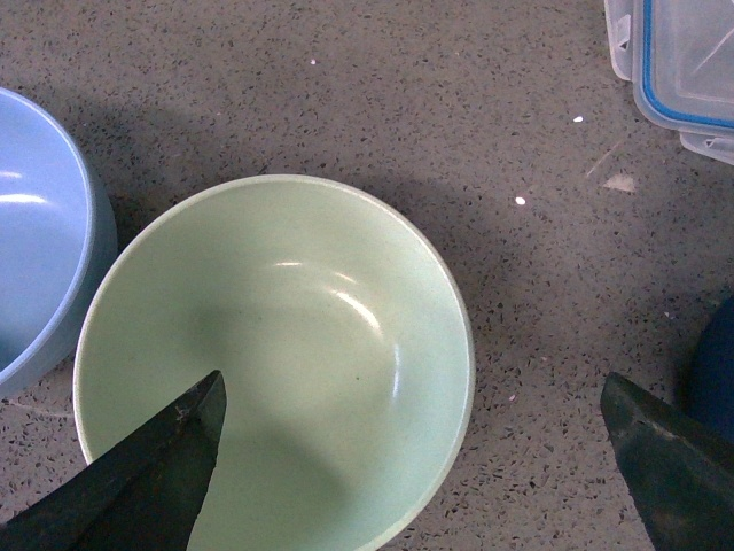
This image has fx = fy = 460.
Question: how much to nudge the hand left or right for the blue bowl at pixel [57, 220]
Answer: left 0.159 m

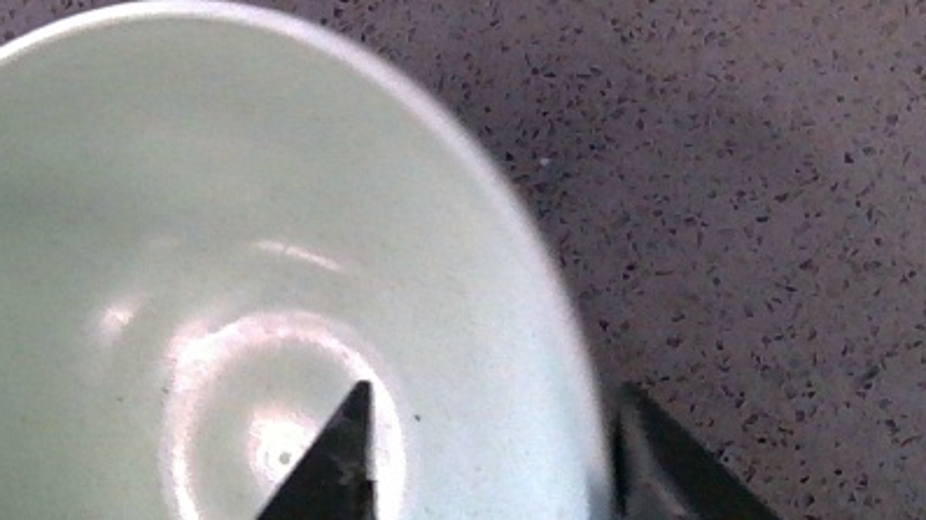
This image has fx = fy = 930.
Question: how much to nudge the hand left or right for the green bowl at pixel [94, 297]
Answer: left 0.063 m

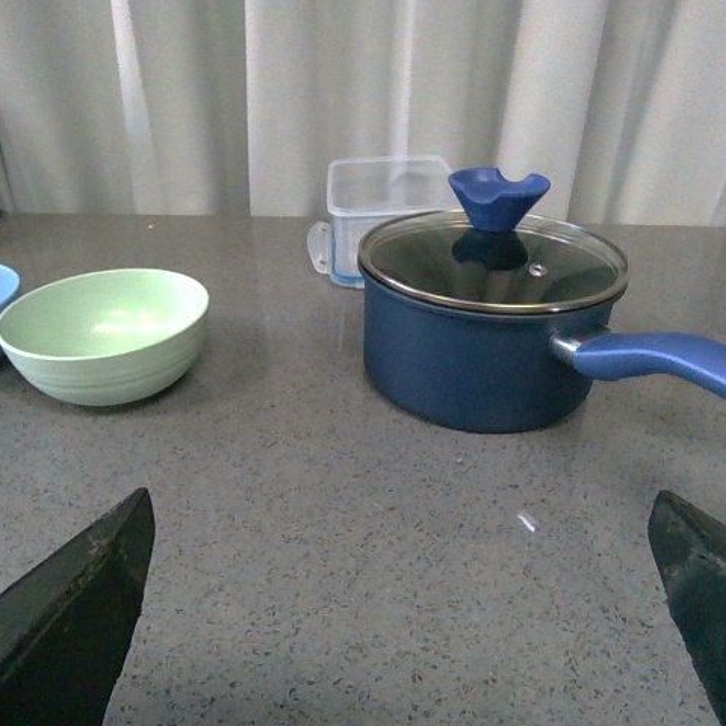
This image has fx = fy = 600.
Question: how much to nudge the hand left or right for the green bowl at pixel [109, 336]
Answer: left 0.184 m

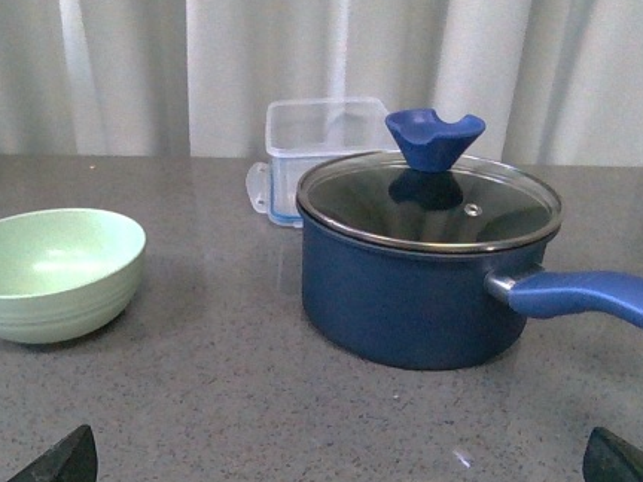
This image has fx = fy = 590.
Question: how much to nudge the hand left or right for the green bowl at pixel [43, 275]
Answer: left 0.190 m

